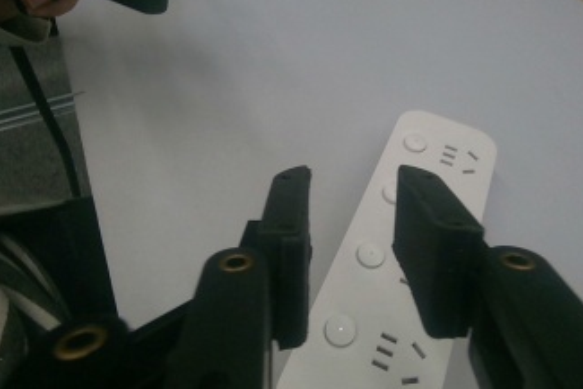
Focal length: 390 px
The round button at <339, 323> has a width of 14 mm.
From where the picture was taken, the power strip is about 180 mm away.
